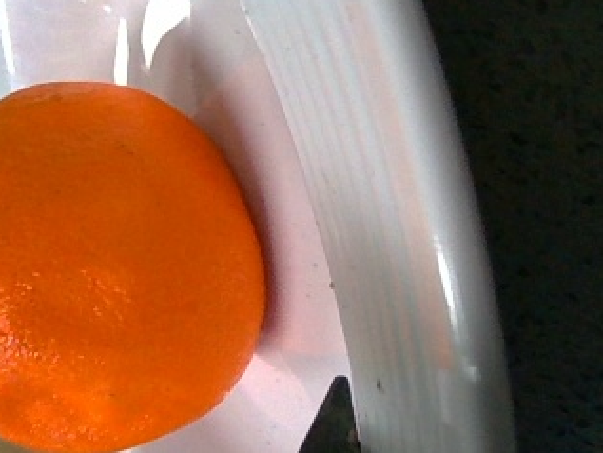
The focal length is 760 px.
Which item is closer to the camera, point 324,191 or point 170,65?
point 324,191

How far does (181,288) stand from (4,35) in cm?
10.7

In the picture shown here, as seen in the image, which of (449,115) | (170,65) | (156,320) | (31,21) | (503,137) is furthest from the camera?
(31,21)

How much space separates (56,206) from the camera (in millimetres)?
128

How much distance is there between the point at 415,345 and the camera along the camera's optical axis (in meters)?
0.07

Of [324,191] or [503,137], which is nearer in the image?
[324,191]

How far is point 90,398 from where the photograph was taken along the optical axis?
0.13 meters

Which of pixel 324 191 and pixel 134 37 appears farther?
pixel 134 37

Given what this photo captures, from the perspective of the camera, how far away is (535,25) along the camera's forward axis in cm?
10.0

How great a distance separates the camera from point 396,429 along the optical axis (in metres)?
0.07

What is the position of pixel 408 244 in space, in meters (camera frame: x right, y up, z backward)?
(0.009, -0.001, -0.062)

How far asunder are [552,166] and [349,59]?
0.06m

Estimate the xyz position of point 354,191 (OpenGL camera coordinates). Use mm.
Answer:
(5, 3, -68)

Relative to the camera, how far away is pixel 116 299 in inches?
5.05

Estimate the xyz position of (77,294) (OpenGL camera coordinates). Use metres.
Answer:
(-0.037, -0.011, -0.126)

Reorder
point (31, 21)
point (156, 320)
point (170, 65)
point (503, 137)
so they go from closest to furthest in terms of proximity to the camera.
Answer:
point (503, 137) → point (156, 320) → point (170, 65) → point (31, 21)

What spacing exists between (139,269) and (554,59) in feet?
0.24

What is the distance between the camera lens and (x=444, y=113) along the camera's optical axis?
57mm

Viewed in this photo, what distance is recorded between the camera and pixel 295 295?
0.491 ft

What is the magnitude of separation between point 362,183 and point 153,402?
8.5cm

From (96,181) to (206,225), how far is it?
0.068 ft

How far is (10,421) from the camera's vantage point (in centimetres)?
12.9

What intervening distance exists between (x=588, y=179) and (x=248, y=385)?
0.311ft
